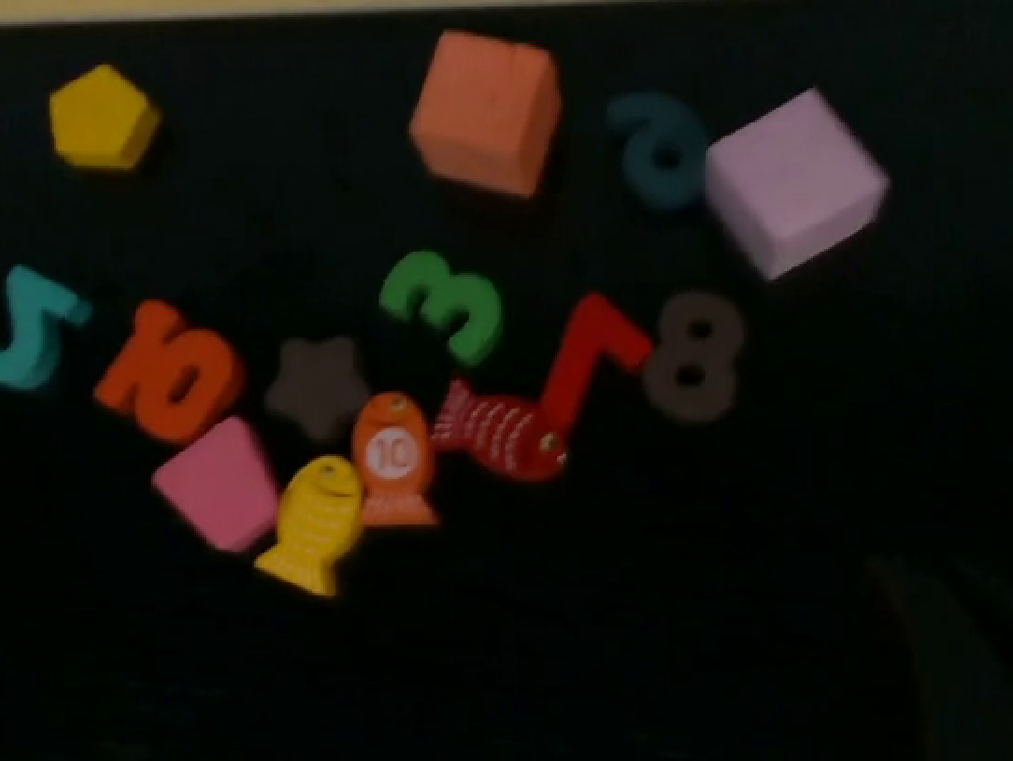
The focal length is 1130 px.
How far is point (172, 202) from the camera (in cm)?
41.3
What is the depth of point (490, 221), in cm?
39.6
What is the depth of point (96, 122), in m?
0.41
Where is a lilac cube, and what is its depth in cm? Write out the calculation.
Location: (793, 182)
Edges: (726, 227), (857, 140)
Size in pixels = sqrt((857 - 726)**2 + (227 - 140)**2) = 157 px
Real size ~ 4.8 cm
Depth = focal length * real size / size in pixels = 1130 * 4.8 / 157 = 34.5 cm
